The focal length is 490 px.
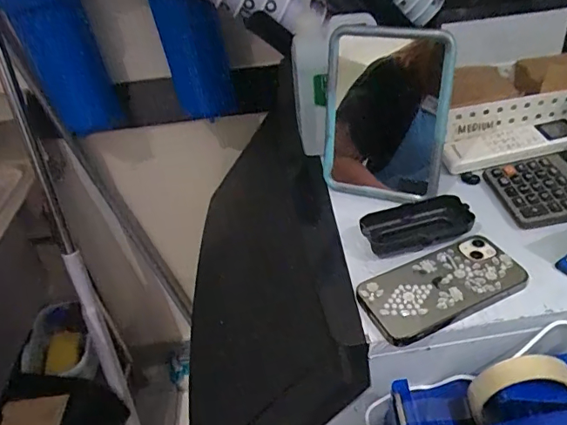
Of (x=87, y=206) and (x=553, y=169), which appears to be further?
(x=87, y=206)

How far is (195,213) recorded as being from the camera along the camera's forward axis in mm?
1363

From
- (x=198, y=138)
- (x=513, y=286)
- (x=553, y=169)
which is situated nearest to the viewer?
(x=513, y=286)

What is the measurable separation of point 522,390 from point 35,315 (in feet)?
3.930

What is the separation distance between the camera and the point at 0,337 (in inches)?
48.88

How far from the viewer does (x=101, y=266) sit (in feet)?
4.258

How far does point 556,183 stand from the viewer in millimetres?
521

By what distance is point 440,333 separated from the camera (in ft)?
1.352

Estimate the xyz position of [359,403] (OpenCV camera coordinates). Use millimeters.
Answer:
(75, 189, 480)

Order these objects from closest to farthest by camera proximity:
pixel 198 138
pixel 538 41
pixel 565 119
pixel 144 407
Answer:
pixel 565 119
pixel 538 41
pixel 198 138
pixel 144 407

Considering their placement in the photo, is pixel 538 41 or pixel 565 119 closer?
pixel 565 119

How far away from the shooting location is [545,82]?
0.588m

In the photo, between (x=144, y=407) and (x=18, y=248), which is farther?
(x=144, y=407)

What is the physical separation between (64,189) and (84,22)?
43.1cm

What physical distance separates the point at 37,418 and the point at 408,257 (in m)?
0.941

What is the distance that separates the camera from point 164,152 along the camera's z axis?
113.7 cm

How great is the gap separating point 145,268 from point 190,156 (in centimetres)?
33.4

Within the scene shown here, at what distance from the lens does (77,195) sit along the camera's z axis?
3.690 feet

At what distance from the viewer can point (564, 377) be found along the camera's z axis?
39.1 cm

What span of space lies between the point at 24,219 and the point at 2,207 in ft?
0.228

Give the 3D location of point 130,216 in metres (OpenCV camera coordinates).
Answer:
(-0.352, 0.009, 1.159)

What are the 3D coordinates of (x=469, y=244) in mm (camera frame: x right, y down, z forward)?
(185, 32, 473)

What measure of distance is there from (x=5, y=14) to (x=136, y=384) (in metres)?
1.047
